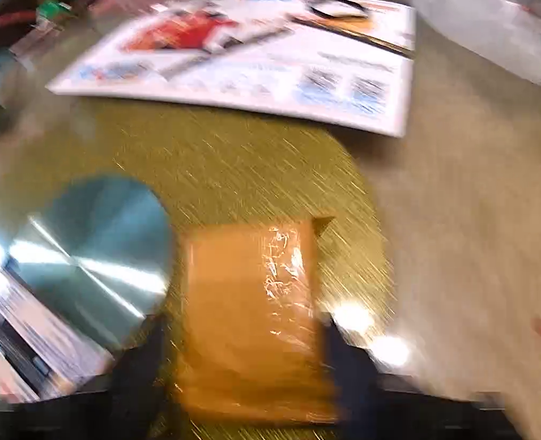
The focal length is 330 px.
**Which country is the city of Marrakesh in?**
Marrakesh is in Morocco.

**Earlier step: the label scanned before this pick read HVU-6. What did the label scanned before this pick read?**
HVU-6

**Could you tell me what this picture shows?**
A shiny orange packet lies on a round gold surface, with a teal metallic disc and a printed sheet nearby, and blurry dark shapes along the bottom edge.

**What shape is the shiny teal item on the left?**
It looks round, like a disc.

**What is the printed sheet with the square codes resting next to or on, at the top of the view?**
On the edge of the gold surface

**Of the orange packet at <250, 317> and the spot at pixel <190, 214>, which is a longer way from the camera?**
The spot at pixel <190, 214>.

